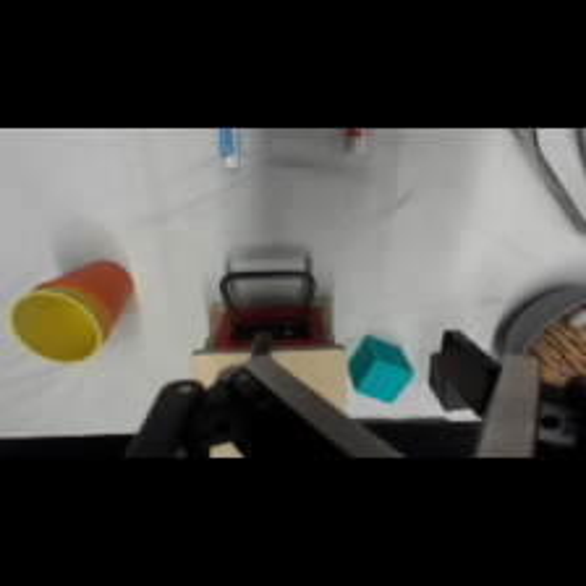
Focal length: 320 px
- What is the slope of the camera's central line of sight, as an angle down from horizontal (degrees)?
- Approx. 65 degrees.
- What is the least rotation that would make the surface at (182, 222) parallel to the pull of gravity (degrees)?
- Approx. 90 degrees.
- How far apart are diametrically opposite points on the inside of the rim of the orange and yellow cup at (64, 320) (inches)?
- Approx. 2.8 inches.
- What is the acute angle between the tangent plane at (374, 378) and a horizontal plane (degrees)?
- Approx. 2 degrees.
